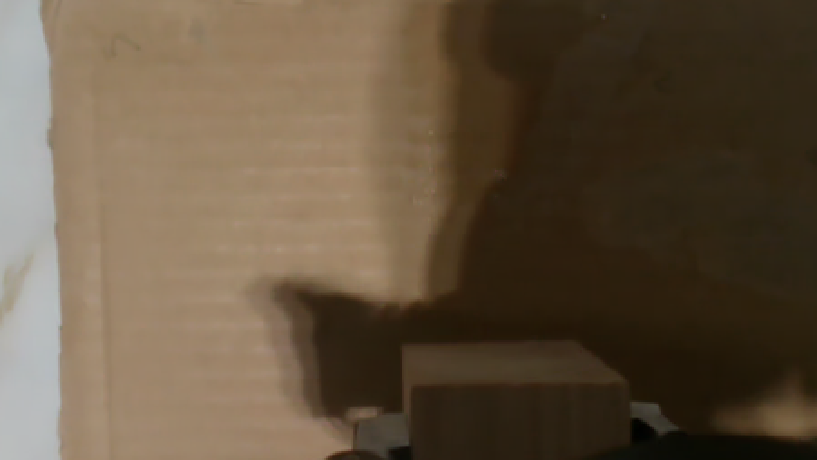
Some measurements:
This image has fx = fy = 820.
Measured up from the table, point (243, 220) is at 0.000m.
